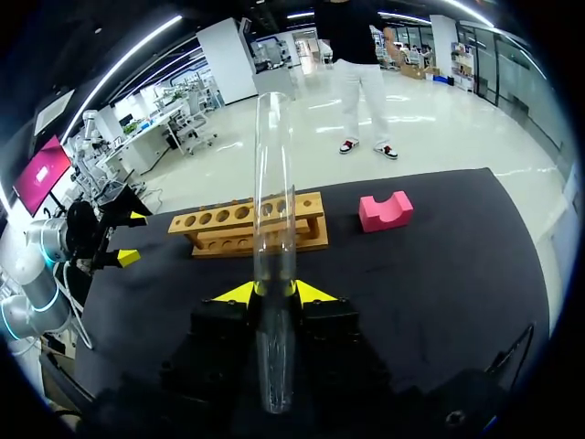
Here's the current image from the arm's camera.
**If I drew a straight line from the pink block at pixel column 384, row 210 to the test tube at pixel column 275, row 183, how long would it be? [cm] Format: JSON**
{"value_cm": 23.2}

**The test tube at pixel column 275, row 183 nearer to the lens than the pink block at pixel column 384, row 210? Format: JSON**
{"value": true}

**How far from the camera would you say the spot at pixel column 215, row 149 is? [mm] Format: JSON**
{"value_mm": 2604}

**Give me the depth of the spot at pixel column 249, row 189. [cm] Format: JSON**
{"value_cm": 173.6}

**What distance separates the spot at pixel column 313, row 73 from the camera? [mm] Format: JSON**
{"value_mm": 4544}

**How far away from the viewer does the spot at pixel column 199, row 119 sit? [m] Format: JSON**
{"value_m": 2.725}

